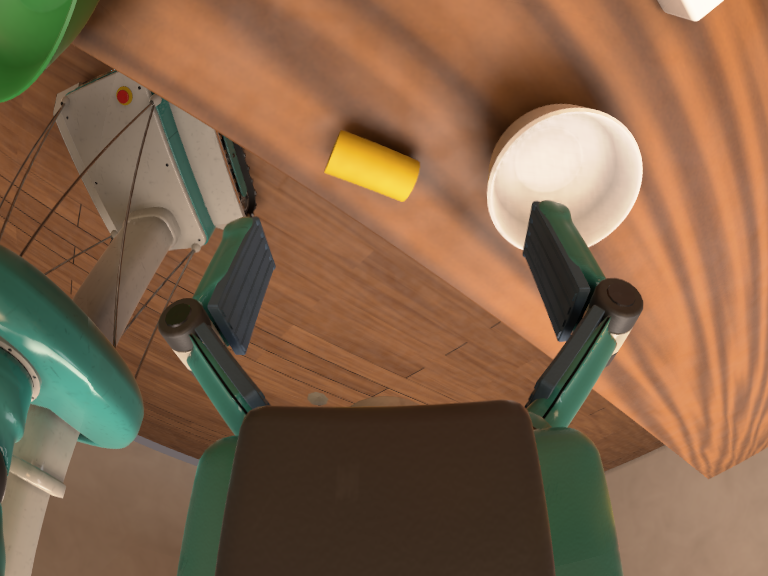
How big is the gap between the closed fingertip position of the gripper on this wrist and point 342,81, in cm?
9.2

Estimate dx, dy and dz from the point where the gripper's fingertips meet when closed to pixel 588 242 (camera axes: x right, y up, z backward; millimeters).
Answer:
(110, 5, -55)

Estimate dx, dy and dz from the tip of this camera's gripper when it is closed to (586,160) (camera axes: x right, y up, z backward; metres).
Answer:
(0.110, 0.052, -0.049)

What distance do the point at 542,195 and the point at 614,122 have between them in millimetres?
70

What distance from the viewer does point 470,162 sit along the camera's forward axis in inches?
7.84

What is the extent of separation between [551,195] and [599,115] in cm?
7.0

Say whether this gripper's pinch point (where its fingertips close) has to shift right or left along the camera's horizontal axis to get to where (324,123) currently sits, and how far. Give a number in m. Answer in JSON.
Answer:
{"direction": "left", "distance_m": 0.036}

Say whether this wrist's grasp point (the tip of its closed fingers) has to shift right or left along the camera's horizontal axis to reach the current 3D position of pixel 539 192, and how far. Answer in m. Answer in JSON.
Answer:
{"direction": "right", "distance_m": 0.086}

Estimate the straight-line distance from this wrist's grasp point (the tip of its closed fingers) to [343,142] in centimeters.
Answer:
6.7

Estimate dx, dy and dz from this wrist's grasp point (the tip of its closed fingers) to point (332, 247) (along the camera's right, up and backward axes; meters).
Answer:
(-0.174, 0.113, -1.100)

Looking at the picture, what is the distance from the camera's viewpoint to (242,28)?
0.474ft

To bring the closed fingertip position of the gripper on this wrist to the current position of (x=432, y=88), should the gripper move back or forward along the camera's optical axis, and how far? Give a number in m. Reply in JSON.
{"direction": "forward", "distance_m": 0.035}

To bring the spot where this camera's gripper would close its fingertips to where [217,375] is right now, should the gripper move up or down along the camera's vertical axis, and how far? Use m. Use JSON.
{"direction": "down", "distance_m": 0.041}

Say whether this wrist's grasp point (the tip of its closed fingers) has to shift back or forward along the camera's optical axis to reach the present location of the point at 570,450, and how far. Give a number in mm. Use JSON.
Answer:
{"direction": "back", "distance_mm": 85}

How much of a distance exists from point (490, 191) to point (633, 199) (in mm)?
82

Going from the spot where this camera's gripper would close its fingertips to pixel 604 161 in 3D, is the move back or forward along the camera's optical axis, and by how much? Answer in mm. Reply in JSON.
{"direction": "forward", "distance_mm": 43}

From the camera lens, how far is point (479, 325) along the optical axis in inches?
59.72

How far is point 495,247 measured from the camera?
0.795 feet

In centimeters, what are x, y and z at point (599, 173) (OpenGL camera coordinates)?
(12.3, 6.5, -18.4)

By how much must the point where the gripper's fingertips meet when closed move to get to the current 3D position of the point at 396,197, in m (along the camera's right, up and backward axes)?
(0.002, 0.027, -0.057)
